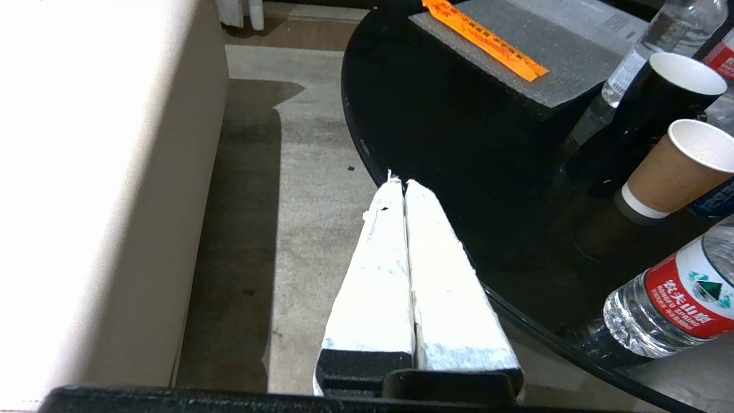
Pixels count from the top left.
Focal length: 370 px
**Question:** How much larger is the depth of the point at 514,24 than that of the point at 169,238? Answer in centimetres. Format: JSON
**Answer:** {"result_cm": 20.9}

**Question:** From the camera's point of view, is the point at 584,61 or the cream sofa at 98,172 farther away? Format: JSON
**Answer:** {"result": "point at 584,61"}

**Question:** Give me the range from the camera to the point at 98,198. Answer in centimetres. Format: JSON
**Answer:** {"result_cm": 35.9}

